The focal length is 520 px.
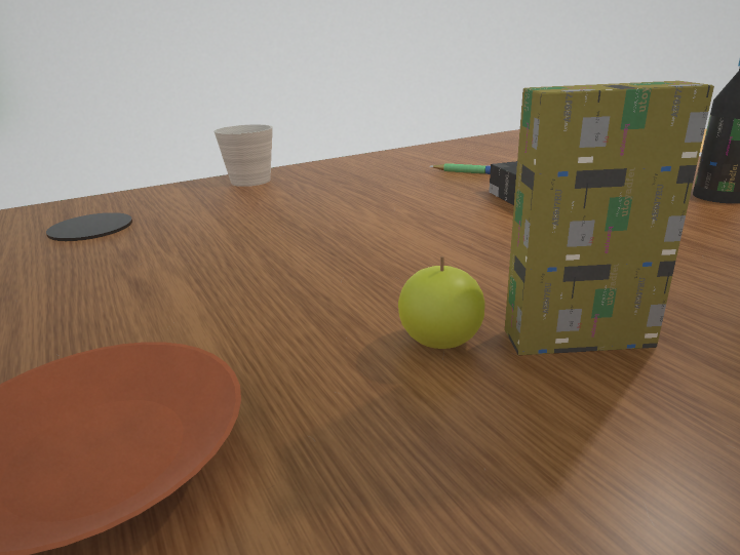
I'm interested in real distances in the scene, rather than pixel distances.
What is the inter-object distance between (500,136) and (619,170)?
2.804 feet

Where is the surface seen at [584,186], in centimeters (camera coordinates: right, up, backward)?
(12.9, 5.5, -31.4)

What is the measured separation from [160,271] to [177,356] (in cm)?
21.0

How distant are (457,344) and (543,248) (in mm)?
86

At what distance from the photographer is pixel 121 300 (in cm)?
46.9

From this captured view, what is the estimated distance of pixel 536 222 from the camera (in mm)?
322

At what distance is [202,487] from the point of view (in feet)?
0.876

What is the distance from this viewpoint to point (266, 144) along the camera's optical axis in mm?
807

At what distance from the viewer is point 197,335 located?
0.406m

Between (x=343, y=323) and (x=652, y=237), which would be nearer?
(x=652, y=237)

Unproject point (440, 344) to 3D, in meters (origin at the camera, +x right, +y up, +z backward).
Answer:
(0.048, -0.046, -0.356)

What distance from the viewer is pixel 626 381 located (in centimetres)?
33.2

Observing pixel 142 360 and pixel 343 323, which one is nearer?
pixel 142 360

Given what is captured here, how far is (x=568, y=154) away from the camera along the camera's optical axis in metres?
0.305

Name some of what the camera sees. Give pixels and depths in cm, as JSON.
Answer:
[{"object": "box", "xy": [599, 212], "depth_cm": 32.1}, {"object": "plate", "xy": [88, 443], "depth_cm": 29.4}, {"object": "marker", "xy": [463, 168], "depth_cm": 83.8}, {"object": "coaster", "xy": [89, 227], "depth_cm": 65.2}]

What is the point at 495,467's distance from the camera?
0.271 metres

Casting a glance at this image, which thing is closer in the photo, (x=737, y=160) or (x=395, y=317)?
(x=395, y=317)

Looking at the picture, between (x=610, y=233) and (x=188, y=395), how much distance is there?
281mm
